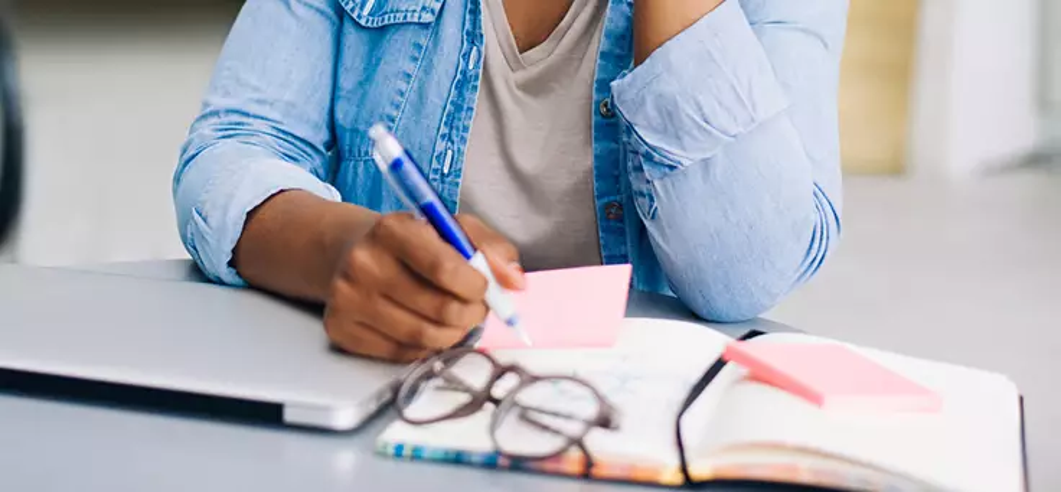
[request] What would a ruler say the glasses lens at (545, 417) is, lengthwise?
[reply] 5.2 cm
[request] Report the longest visible dimension of the pen at (438, 217).
[reply] 13.8 cm
[request] how wide would u say the pen at (438, 217) is
[reply] 1.1 cm
[request] Kindly provide the distance between the eyeglasses at (516, 406) and the glasses lens at (545, 417).
[reply] 1.8 cm
[request] Between the pink sticky note at (832, 375) and the pen at (438, 217), what's the distance?
[reply] 21.6 cm
